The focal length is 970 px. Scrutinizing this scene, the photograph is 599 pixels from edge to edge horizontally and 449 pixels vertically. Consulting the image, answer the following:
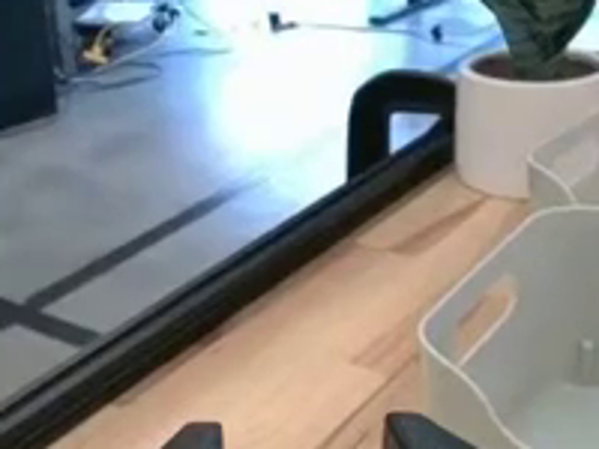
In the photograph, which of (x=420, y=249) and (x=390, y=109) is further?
(x=390, y=109)

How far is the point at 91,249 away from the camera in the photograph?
2516mm

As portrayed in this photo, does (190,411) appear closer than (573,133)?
Yes

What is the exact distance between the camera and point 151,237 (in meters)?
2.59

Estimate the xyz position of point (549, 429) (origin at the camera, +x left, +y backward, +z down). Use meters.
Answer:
(-0.100, -0.398, 0.083)

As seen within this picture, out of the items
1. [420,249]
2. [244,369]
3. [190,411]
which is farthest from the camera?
[420,249]

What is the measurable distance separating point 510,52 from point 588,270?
26.5 centimetres

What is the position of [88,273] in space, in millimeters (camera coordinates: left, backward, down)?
(533, -2400, 125)

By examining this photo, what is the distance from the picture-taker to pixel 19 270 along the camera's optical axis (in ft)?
7.91

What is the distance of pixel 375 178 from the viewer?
630 millimetres

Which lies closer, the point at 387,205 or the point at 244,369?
the point at 244,369

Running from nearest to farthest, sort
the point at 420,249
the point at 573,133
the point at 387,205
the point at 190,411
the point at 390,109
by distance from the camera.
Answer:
the point at 190,411 → the point at 573,133 → the point at 420,249 → the point at 387,205 → the point at 390,109

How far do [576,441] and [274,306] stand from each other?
0.17 m

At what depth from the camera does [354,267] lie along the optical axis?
54.2cm

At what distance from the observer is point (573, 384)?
409 millimetres

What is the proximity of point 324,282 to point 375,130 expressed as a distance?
24.1 cm

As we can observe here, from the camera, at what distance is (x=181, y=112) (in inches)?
141.69

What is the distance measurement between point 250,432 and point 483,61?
0.34 metres

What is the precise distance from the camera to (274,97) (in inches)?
145.57

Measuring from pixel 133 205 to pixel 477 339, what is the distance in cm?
247.4

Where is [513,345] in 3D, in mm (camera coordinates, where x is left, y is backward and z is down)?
(-86, -401, 50)

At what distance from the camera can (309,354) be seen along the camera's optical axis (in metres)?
0.46

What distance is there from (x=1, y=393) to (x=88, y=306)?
1.263ft
